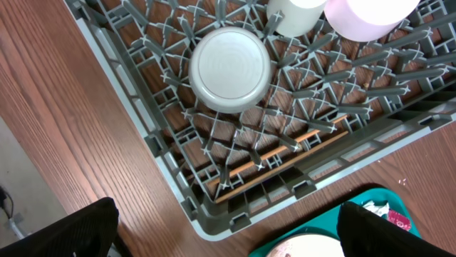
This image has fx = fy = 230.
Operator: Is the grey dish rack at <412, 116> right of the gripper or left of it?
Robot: right
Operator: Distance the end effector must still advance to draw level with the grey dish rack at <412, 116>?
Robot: 23.6 cm
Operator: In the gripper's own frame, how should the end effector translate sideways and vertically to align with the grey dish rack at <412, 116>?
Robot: right 26.6 cm; down 5.8 cm
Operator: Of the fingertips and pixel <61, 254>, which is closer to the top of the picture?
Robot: the fingertips
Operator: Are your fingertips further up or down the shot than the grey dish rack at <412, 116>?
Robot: down
